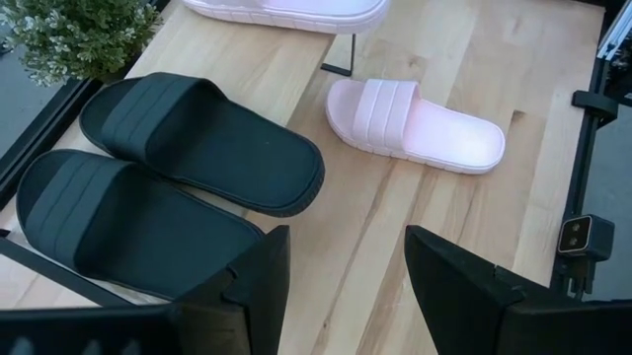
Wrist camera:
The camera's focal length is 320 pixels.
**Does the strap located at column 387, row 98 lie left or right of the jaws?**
Right.

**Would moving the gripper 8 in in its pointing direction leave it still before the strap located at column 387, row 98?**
Yes.

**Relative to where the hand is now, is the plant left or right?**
Left.

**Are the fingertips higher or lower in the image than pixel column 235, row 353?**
Higher.

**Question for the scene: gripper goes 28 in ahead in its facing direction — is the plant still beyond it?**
No.

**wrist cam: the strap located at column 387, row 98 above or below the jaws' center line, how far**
Up: 0.5 in.

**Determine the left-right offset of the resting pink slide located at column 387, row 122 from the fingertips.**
Right: 3.1 in.

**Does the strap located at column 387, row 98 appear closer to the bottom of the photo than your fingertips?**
No.

